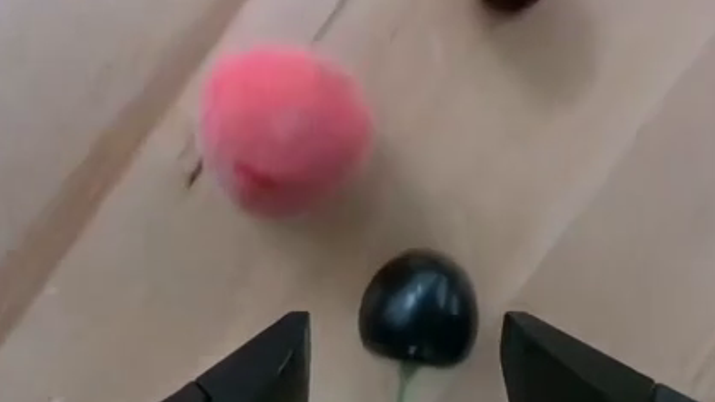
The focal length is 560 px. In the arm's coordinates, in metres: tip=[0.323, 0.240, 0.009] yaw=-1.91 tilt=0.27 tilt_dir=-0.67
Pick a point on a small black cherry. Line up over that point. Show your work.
Small black cherry: pixel (418, 308)
Where the gripper would land: (415, 338)
Error right in the image ≈ 0.000 m
Error up in the image ≈ 0.005 m
Image right, in the arm's axes = (cos(yaw), sin(yaw)) = (cos(-1.91), sin(-1.91)) = (-0.333, -0.943)
Image up, in the arm's axes = (-sin(yaw), cos(yaw)) = (0.943, -0.333)
Move = error right * image right + error up * image up = 0.000 * (-0.333, -0.943) + 0.005 * (0.943, -0.333) = (0.005, -0.002) m
Goal = tip + move = (0.323, 0.240) + (0.005, -0.002) = (0.328, 0.238) m
Distance to move = sqrt(0.005^2 + (-0.002)^2) = 0.005 m
Lined up to begin with (within 0.02 m)? 0.005 < 0.02, so yes
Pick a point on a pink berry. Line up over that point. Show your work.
Pink berry: pixel (284, 125)
Where the gripper would land: (415, 338)
Error right in the image ≈ -0.025 m
Error up in the image ≈ 0.040 m
Image right, in the arm's axes = (cos(yaw), sin(yaw)) = (cos(-1.91), sin(-1.91)) = (-0.333, -0.943)
Image up, in the arm's axes = (-sin(yaw), cos(yaw)) = (0.943, -0.333)
Move = error right * image right + error up * image up = -0.025 * (-0.333, -0.943) + 0.040 * (0.943, -0.333) = (0.046, 0.010) m
Goal = tip + move = (0.323, 0.240) + (0.046, 0.010) = (0.369, 0.250) m
Distance to move = sqrt(0.046^2 + 0.010^2) = 0.047 m
Lined up to begin with (within 0.02 m)? 0.047 >= 0.02, so no
